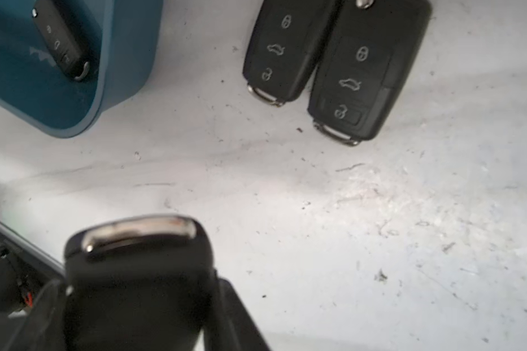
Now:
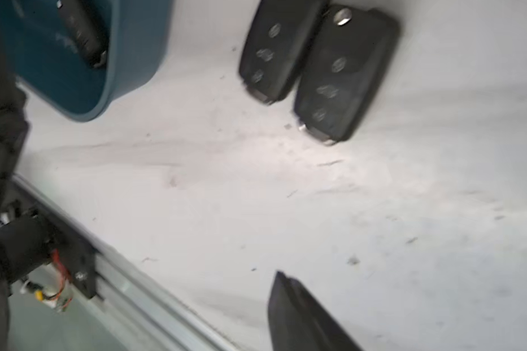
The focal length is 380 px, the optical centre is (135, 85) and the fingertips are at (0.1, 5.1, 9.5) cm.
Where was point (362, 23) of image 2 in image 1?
[389, 4]
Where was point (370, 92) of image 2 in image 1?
[398, 81]
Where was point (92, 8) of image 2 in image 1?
[72, 15]
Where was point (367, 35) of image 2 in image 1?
[397, 15]
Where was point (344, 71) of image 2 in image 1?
[369, 60]
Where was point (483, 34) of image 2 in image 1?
[521, 9]
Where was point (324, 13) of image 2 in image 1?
out of view
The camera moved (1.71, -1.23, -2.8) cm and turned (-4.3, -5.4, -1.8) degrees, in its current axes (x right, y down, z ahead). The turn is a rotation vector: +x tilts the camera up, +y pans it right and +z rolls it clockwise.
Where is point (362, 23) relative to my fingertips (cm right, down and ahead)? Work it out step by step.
Same point in image 1: (389, 4)
Lens distortion: small
Without the rotation = (389, 4) rotated by (4.3, 5.4, 1.8) degrees = (453, -24)
Shift in x = 453 - 362 = 91 px
Pixels from centre = 453 - 135 = 318 px
Depth = (focal length * move right - pixels from centre * move ahead) / shift = (380 * 1.71 - 318 * (-2.8)) / 91 = (649.8 - (-890.4)) / 91 = 1540.2 / 91 = 16.9 cm
Right of the camera: about 10.1 cm
Down from the camera: about -2.6 cm
From the fingertips = (right, down, depth) - fingertips = (10.1, -2.6, 16.9) - (0.1, 5.1, 9.5) = (10.0, -7.7, 7.4) cm
Would closing now pinch that exact spot? no
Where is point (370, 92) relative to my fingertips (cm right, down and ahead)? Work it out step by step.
Same point in image 1: (398, 81)
Lens distortion: small
Without the rotation = (398, 81) rotated by (4.3, 5.4, 1.8) degrees = (456, 61)
Shift in x = 456 - 370 = 86 px
Pixels from centre = 456 - 135 = 321 px
Depth = (focal length * move right - pixels from centre * move ahead) / shift = (380 * 1.71 - 321 * (-2.8)) / 86 = (649.8 - (-898.8)) / 86 = 1548.6 / 86 = 18.0 cm
Right of the camera = (x - centre x) * depth / focal length = (370 - 135) * 18.0 / 380 = 11.1 cm
Down from the camera = (y - centre y) * depth / focal length = (92 - 85) * 18.0 / 380 = 0.3 cm
From the fingertips = (right, down, depth) - fingertips = (11.1, 0.3, 18.0) - (0.1, 5.1, 9.5) = (11.0, -4.8, 8.5) cm
Would closing now pinch that exact spot? no
